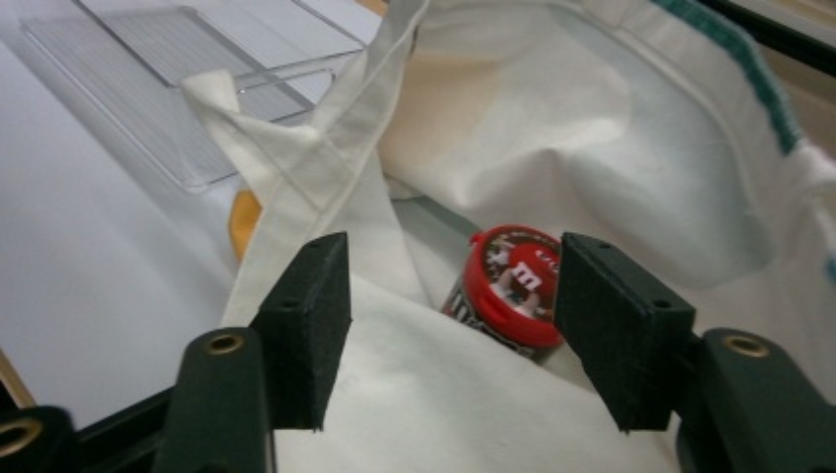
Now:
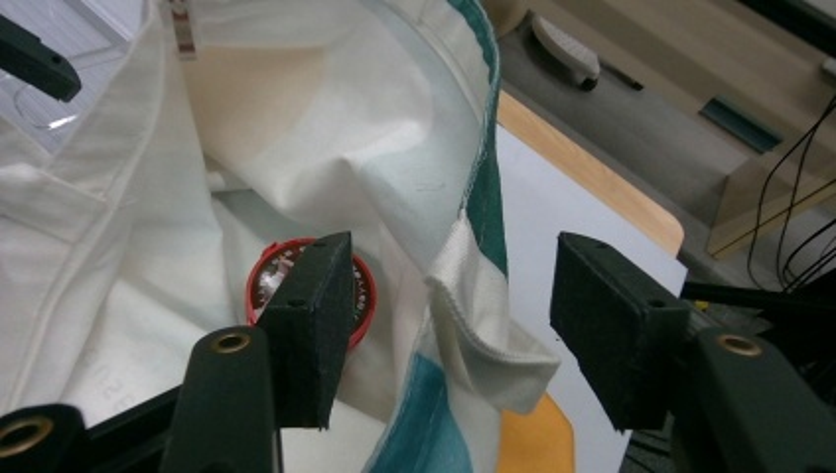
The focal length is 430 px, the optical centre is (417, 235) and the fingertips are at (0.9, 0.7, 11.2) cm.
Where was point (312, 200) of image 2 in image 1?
[497, 196]
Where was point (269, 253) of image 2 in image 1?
[483, 237]
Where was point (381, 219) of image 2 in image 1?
[584, 206]
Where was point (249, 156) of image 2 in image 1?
[424, 160]
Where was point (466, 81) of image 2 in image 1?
[680, 72]
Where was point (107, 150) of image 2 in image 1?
[365, 122]
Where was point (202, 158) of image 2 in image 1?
[379, 163]
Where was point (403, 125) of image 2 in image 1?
[595, 122]
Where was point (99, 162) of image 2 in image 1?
[356, 133]
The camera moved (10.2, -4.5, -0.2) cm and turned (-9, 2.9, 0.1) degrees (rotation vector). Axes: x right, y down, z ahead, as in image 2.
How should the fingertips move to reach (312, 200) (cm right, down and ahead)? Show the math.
Match in image 1: (497, 196)
Lens distortion: small
With the camera's turn undone = (497, 196) rotated by (9, -2.9, -0.1) degrees = (476, 127)
Parallax in x = 476 - 312 = 164 px
Pixels from centre = 476 - 417 = 59 px
Depth = (focal length * move right - pixels from centre * move ahead) / parallax = (430 * 10.2 - 59 * (-0.2)) / 164 = (4386 - (-11.8)) / 164 = 4397.8 / 164 = 26.8 cm
Right of the camera = (x - centre x) * depth / focal length = (312 - 417) * 26.8 / 430 = -6.5 cm
Down from the camera = (y - centre y) * depth / focal length = (200 - 235) * 26.8 / 430 = -2.2 cm
From the fingertips = (right, down, depth) - fingertips = (-6.5, -2.2, 26.8) - (0.9, 0.7, 11.2) = (-7.4, -2.9, 15.6) cm
Between the fingers? no
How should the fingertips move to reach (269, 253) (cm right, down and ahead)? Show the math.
Match in image 1: (483, 237)
Lens distortion: small
With the camera's turn undone = (483, 237) rotated by (9, -2.9, -0.1) degrees = (461, 169)
Parallax in x = 461 - 269 = 192 px
Pixels from centre = 461 - 417 = 44 px
Depth = (focal length * move right - pixels from centre * move ahead) / parallax = (430 * 10.2 - 44 * (-0.2)) / 192 = (4386 - (-8.8)) / 192 = 4394.8 / 192 = 22.9 cm
Right of the camera = (x - centre x) * depth / focal length = (269 - 417) * 22.9 / 430 = -7.9 cm
Down from the camera = (y - centre y) * depth / focal length = (253 - 235) * 22.9 / 430 = 1.0 cm
From the fingertips = (right, down, depth) - fingertips = (-7.9, 1.0, 22.9) - (0.9, 0.7, 11.2) = (-8.8, 0.3, 11.7) cm
Between the fingers? no
